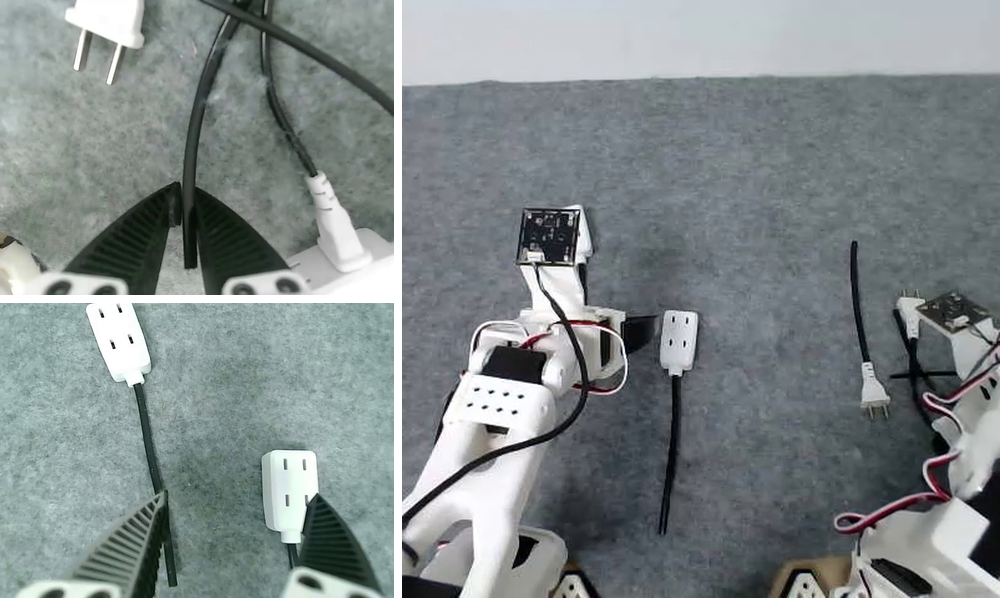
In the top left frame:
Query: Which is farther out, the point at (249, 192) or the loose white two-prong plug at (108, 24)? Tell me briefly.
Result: I think the point at (249, 192).
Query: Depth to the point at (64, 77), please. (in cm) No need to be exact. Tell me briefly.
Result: It's roughly 12 cm from the lens.
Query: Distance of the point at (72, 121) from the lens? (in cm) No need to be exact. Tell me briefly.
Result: Roughly 13 cm from the viewpoint.
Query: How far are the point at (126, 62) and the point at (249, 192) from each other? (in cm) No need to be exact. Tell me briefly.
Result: I get 8 cm.
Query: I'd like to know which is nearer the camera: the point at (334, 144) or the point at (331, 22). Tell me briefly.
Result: Pretty sure it's the point at (331, 22).
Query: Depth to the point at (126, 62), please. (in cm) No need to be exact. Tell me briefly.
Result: 12 cm from the camera.
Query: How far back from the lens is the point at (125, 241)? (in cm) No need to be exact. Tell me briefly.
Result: It's roughly 9 cm from the lens.
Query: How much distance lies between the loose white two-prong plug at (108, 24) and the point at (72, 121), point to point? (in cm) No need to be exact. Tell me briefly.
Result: My estimate is 5 cm.
